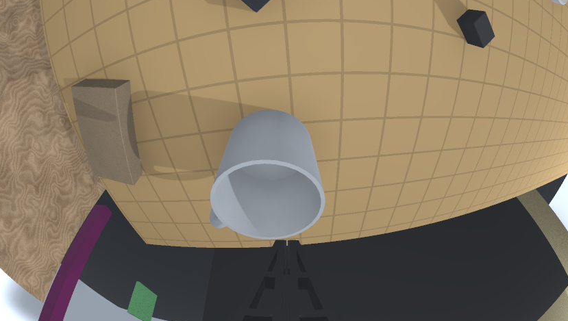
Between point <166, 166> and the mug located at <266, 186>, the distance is 12.0 cm.
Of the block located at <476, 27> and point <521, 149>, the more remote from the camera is point <521, 149>.
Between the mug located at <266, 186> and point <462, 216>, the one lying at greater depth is point <462, 216>.
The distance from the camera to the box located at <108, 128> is 16.9 cm.
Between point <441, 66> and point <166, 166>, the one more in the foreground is point <441, 66>.
